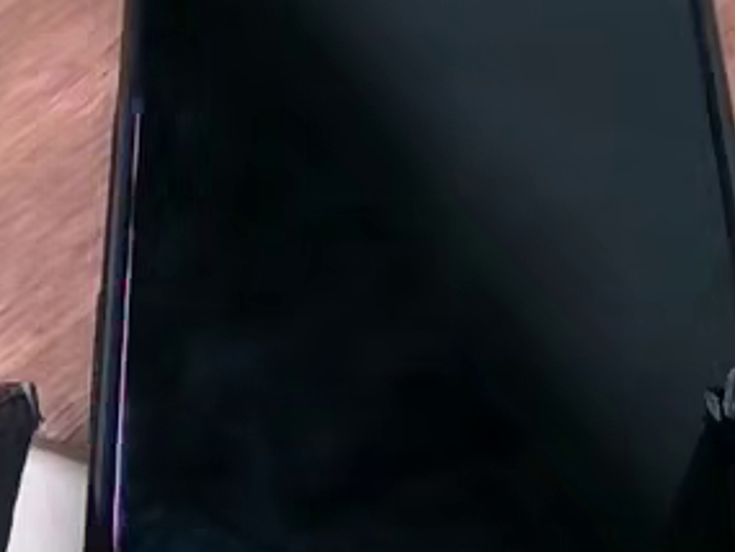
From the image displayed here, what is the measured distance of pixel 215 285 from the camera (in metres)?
0.113

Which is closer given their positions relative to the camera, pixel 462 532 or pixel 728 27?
pixel 462 532

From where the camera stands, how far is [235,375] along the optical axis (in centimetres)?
10.7

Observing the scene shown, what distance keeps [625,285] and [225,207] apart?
4.5 centimetres

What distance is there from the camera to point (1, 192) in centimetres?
12.4

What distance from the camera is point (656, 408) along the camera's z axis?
0.105 metres

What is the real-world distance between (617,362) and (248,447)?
0.127 ft

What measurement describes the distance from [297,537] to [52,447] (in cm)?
3.3

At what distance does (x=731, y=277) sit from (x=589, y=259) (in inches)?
0.59

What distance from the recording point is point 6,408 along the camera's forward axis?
0.282 feet

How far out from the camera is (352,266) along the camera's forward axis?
0.112 m

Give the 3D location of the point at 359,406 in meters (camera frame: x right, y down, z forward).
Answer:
(-0.001, 0.013, 0.105)

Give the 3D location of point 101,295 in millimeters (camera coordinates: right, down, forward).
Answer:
(-30, 2, 115)

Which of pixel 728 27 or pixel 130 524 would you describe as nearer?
pixel 130 524

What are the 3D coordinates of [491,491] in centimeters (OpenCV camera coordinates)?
(1.2, 2.1, 10.1)

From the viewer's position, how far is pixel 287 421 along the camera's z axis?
4.11 inches

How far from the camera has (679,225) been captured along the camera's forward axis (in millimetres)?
114

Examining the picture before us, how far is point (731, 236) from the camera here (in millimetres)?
114

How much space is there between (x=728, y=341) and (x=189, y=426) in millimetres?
56
